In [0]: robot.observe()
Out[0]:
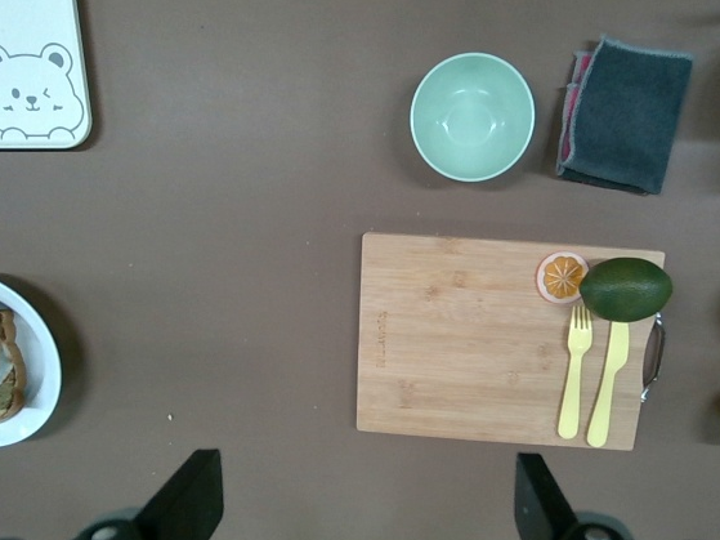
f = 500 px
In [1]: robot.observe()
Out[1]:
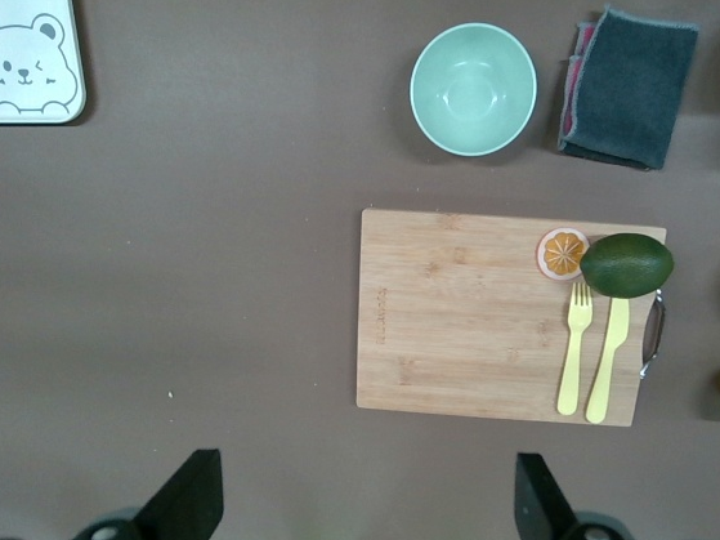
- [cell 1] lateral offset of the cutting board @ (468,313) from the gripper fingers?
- Right 85 millimeters.
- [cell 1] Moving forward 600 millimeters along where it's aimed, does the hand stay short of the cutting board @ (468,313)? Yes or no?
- No.
